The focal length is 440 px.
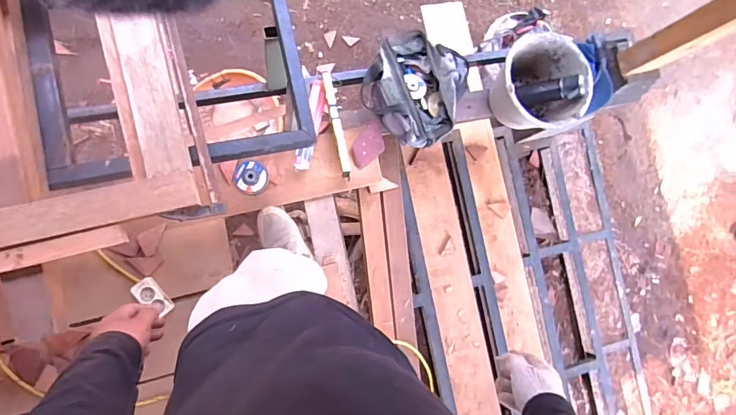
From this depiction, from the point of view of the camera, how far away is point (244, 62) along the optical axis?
2028 millimetres

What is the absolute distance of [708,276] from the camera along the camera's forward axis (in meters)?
2.334

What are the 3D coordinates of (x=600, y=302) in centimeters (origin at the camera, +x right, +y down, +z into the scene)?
(115.1, 46.9, 217.8)

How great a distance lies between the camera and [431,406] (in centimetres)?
35.7

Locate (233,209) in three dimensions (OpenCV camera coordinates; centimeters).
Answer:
(-38.4, 0.7, 126.0)

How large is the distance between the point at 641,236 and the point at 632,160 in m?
0.395

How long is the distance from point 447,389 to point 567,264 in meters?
0.977

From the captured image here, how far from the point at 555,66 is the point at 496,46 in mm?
484

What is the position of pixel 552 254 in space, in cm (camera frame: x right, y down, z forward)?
(89.1, 22.7, 213.1)

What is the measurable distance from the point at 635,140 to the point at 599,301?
33.48 inches

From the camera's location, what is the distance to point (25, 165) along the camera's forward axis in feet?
2.453

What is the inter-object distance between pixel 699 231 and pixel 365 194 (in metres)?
2.019

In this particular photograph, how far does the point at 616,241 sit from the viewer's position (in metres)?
2.224

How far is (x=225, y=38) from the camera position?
6.514ft

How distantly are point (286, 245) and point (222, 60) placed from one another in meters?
1.199

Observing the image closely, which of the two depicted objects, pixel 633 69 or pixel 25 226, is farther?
pixel 633 69

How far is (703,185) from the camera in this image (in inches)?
93.07

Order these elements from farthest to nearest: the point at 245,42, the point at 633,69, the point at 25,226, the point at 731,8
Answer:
the point at 245,42, the point at 633,69, the point at 731,8, the point at 25,226

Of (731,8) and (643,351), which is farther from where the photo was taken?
(643,351)

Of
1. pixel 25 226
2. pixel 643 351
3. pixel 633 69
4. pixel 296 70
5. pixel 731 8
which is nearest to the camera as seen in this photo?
pixel 25 226

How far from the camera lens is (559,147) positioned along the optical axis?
2.133m

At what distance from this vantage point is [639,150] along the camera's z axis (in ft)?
7.473

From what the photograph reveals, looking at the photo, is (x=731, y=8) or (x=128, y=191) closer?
(x=128, y=191)
